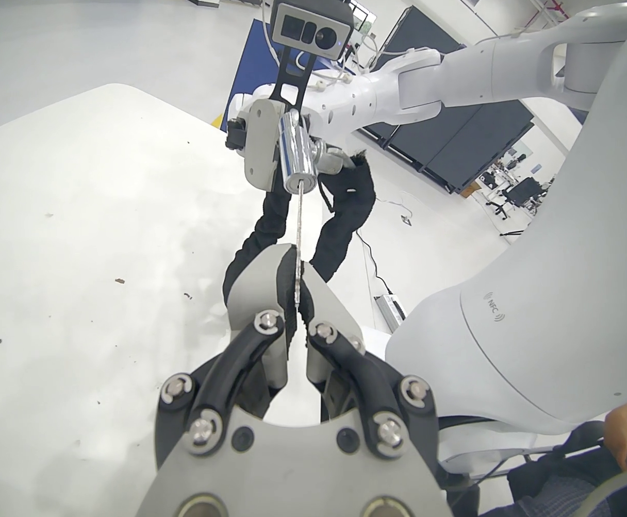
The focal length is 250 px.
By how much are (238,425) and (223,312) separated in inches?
11.43

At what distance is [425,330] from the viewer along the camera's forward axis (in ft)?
1.246

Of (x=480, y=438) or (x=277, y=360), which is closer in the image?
(x=277, y=360)

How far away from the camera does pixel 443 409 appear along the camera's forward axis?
12.83 inches

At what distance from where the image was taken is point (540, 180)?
192.22 inches

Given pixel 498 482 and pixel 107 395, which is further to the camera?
pixel 498 482

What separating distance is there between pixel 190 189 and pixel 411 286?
1787 mm

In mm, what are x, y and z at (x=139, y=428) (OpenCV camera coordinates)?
(-164, 161, 208)

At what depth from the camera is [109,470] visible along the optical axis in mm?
178

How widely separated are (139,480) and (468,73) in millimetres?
601

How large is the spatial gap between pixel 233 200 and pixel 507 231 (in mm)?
5612

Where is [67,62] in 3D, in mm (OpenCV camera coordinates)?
(-1686, -1366, 1447)

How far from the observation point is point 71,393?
196 millimetres

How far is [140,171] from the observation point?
0.416 metres

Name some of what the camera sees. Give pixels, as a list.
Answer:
- thin silver key [299,222]
- chrome cylinder lock [297,155]

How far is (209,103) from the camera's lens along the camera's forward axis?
2082mm

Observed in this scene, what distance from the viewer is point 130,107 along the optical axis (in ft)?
1.697

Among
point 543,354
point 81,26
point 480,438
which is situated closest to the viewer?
point 543,354
